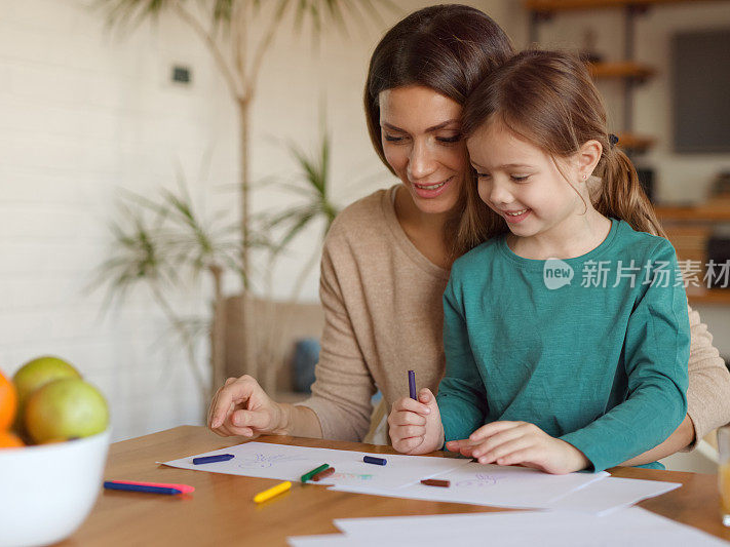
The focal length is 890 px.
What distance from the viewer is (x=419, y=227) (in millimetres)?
1691

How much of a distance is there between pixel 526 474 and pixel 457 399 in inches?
13.9

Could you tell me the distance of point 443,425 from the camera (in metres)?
1.31

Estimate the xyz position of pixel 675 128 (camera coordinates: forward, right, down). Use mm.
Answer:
(4872, 1699, -793)

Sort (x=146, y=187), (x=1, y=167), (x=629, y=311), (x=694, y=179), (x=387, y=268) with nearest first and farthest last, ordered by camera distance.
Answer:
(x=629, y=311) < (x=387, y=268) < (x=1, y=167) < (x=146, y=187) < (x=694, y=179)

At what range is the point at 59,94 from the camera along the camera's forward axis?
10.2 feet

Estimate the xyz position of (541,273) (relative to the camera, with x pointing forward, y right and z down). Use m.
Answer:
(1.38, 0.27, 0.00)

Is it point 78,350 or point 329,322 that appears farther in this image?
point 78,350

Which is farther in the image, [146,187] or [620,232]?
[146,187]

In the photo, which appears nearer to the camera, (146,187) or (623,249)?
(623,249)

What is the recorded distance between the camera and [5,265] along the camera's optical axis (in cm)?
297

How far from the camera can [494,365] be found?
4.51 ft

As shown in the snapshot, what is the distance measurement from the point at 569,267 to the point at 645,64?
4.06 meters

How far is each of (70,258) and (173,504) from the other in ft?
7.93

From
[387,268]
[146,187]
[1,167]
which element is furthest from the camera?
[146,187]

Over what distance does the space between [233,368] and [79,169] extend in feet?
3.12

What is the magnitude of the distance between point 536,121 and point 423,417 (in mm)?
465

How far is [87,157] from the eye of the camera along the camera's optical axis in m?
3.24

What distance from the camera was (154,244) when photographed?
3.34 m

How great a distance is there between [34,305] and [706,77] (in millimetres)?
3657

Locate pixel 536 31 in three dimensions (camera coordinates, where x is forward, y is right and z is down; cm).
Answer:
(515, 99, -141)

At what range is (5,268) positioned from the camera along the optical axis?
297cm

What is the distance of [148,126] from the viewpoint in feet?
11.5
